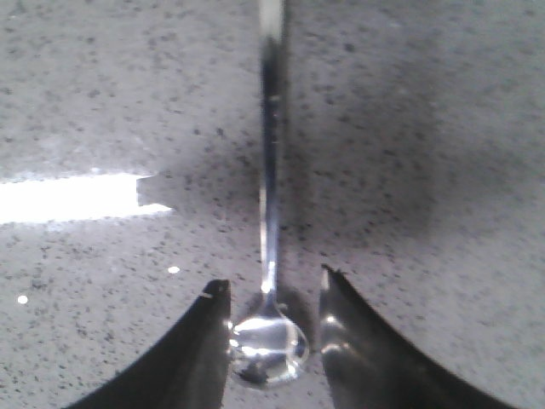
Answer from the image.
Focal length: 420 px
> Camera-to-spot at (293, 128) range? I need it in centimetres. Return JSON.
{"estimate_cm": 16.6}
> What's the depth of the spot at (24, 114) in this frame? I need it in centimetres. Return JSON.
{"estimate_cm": 15.8}
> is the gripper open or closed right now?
open, with a gap between the fingers
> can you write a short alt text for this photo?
a shiny metal spoon lies on a speckled grey surface with two dark gripper fingers near its bowl.
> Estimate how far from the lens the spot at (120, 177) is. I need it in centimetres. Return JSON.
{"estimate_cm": 16.6}
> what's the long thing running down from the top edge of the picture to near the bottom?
a metal spoon
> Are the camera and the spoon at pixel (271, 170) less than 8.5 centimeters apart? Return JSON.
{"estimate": false}
